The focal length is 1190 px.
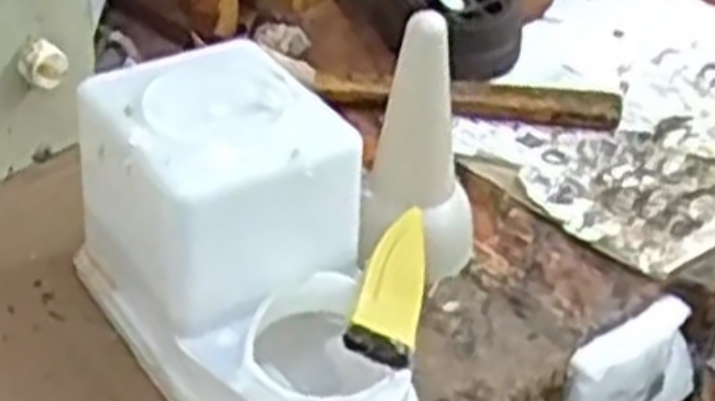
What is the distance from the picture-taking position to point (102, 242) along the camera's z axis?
0.595 metres

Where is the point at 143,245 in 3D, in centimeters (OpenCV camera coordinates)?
(-10.0, 2.1, 55.1)

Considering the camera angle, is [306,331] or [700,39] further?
[700,39]

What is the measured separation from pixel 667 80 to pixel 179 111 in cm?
39.6

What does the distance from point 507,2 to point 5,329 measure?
15.67 inches

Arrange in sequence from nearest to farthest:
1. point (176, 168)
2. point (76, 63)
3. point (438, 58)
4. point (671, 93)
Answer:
point (176, 168) < point (438, 58) < point (76, 63) < point (671, 93)

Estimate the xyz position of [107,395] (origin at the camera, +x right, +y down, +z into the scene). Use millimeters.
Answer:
(-118, 92, 555)

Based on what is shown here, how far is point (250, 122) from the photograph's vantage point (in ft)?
1.757

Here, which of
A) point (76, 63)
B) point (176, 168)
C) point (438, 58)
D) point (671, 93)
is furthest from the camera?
point (671, 93)

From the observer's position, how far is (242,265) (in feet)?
1.713

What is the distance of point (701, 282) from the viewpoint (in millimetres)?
640

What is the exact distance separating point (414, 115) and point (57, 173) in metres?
0.223

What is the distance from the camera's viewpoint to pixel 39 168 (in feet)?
2.293

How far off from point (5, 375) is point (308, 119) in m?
0.190

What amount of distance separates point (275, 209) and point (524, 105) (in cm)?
26.9

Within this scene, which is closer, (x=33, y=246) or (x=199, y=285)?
(x=199, y=285)

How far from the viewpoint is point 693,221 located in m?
0.670

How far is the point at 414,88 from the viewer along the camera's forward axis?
0.601m

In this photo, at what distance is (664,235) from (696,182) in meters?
0.066

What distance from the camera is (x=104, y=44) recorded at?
0.820 meters

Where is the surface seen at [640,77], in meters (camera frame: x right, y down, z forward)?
(0.186, -0.081, 0.802)

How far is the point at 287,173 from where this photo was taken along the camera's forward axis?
517 mm
